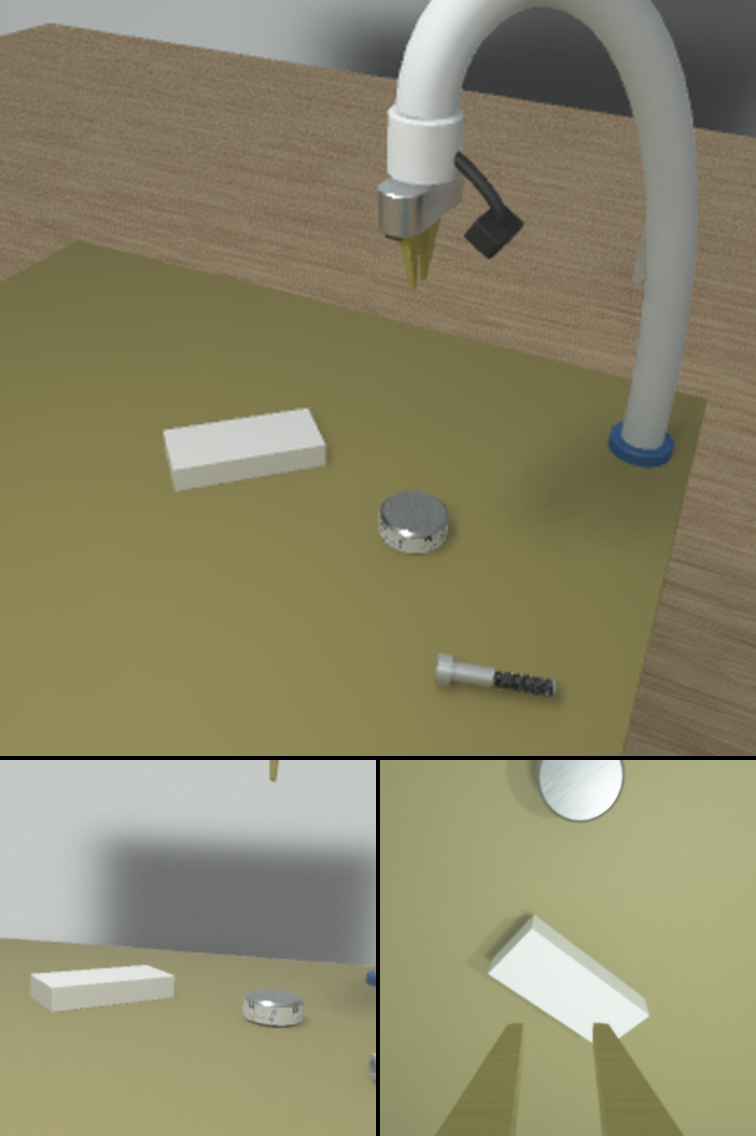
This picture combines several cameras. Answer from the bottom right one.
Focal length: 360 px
camera depth of the box at pixel (566, 982): 0.47 m
camera depth of the can at pixel (580, 774): 0.33 m
camera depth of pixel (646, 1004): 0.53 m
